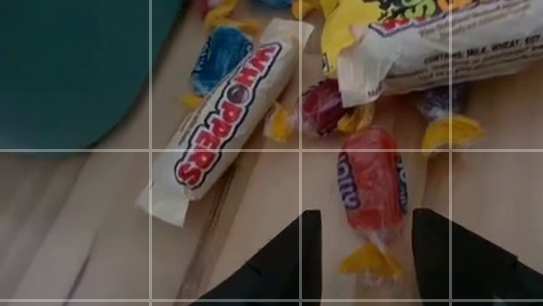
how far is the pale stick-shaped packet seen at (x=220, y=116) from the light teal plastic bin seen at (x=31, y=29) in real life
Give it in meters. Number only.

0.057

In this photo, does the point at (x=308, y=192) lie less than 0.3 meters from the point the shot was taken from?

Yes

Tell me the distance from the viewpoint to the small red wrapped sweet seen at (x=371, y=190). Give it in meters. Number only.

0.113

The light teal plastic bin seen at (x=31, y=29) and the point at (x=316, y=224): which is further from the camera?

light teal plastic bin seen at (x=31, y=29)

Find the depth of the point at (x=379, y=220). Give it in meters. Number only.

0.111

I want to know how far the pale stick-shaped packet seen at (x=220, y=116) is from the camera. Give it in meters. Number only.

0.134

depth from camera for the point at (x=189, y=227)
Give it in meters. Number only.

0.138

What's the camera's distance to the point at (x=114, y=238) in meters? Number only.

0.146

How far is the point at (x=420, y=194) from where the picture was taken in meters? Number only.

0.117

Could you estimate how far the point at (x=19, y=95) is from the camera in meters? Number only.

0.131

